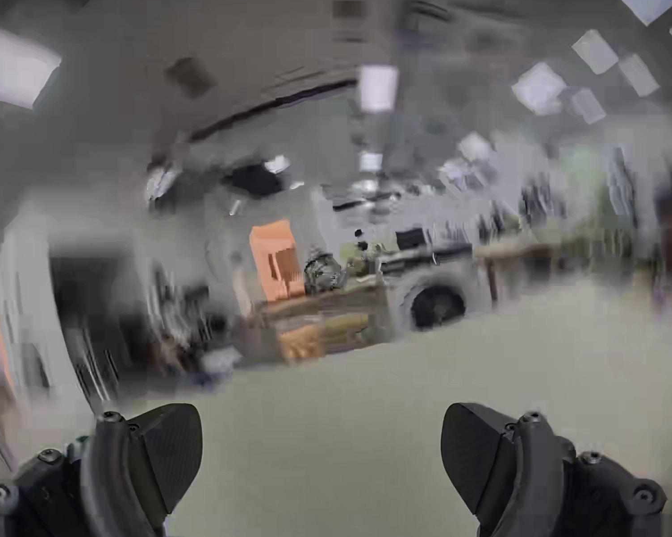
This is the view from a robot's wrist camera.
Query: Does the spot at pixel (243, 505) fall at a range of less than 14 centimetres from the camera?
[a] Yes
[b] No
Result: b
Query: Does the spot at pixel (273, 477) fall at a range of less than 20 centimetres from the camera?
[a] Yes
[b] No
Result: b
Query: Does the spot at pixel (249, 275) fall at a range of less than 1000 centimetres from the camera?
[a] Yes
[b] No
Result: a
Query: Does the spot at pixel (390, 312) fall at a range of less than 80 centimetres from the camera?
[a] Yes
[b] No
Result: b
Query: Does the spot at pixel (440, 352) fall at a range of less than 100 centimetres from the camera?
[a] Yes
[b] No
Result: a
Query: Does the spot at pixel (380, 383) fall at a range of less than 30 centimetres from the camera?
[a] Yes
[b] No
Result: b
